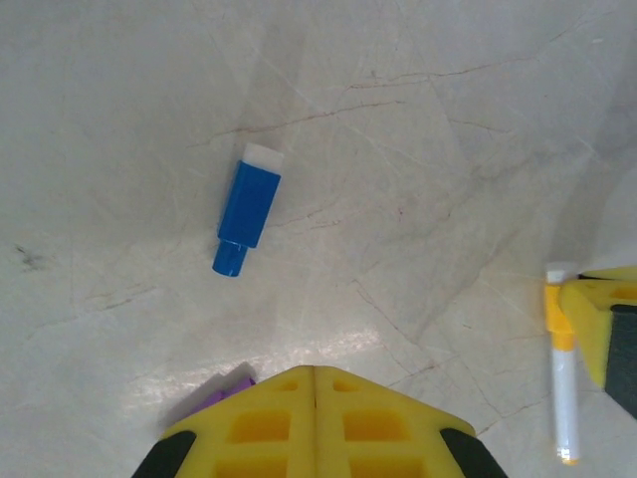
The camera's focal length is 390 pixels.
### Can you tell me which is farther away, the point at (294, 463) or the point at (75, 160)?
the point at (75, 160)

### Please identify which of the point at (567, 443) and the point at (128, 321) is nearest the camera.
the point at (128, 321)

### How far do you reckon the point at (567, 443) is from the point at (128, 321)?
23.1 centimeters

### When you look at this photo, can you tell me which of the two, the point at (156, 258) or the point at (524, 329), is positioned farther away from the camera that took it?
the point at (524, 329)

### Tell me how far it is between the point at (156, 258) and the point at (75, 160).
3.6 centimeters

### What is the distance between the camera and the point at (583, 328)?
14.5 centimeters

